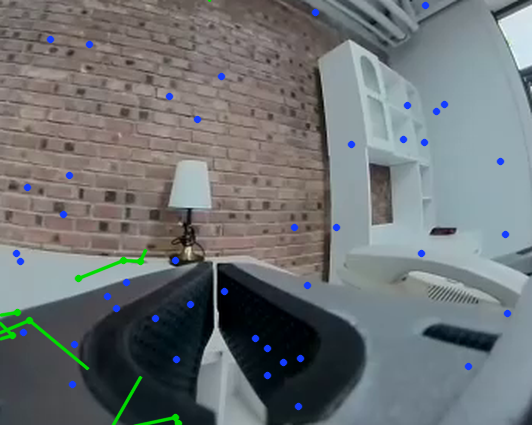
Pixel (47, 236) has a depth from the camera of 61 cm.
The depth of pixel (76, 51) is 58 cm.
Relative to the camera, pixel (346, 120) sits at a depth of 119 cm.
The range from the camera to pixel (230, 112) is 101 cm.
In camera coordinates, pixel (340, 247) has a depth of 128 cm.
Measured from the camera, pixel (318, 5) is 141 cm away.
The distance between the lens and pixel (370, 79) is 122 cm.
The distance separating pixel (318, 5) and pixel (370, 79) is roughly 87 cm.
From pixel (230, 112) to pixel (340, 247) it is 89 cm.
